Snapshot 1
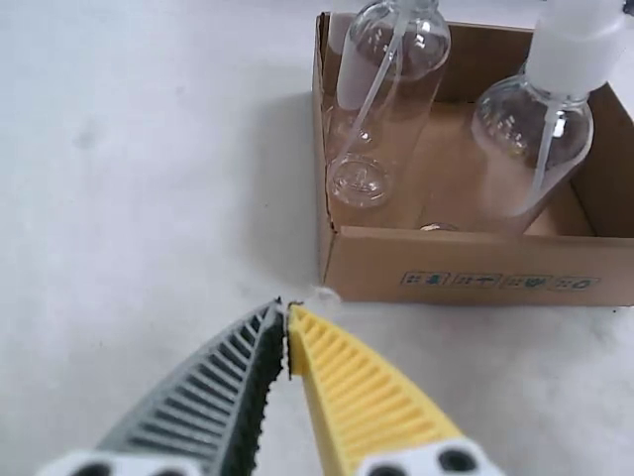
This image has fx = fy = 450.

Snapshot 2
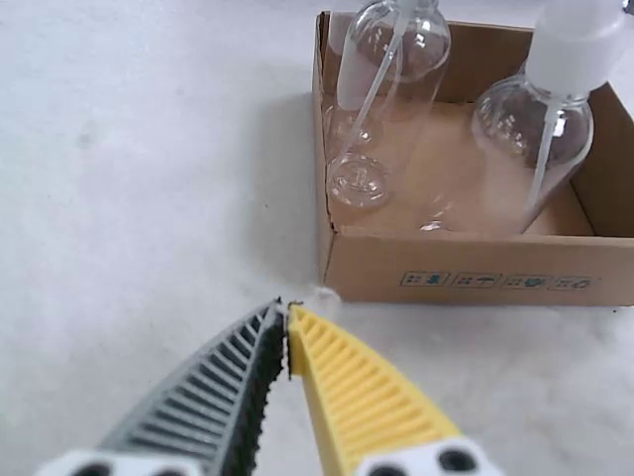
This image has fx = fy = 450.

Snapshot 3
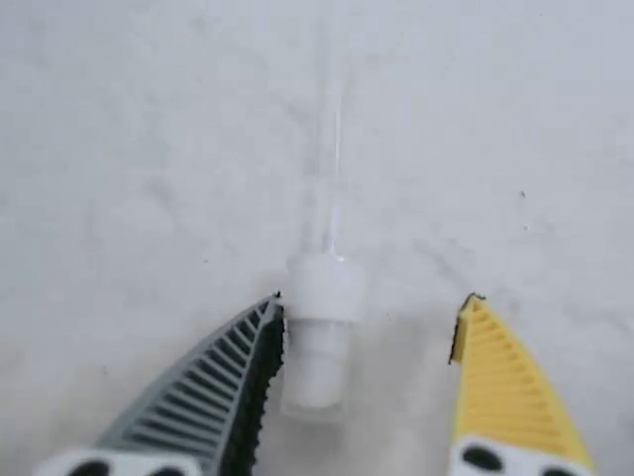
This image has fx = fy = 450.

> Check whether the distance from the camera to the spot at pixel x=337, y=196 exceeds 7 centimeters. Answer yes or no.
yes
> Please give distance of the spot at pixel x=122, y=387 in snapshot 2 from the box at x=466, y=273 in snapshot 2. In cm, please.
roughly 17.9 centimeters
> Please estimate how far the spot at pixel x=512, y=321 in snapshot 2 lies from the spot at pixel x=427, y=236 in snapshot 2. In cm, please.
roughly 9.0 centimeters
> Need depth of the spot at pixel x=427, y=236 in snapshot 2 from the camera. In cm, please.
roughly 21.0 centimeters
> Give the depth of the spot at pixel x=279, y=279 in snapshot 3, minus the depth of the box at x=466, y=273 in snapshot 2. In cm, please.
-9.6 centimeters
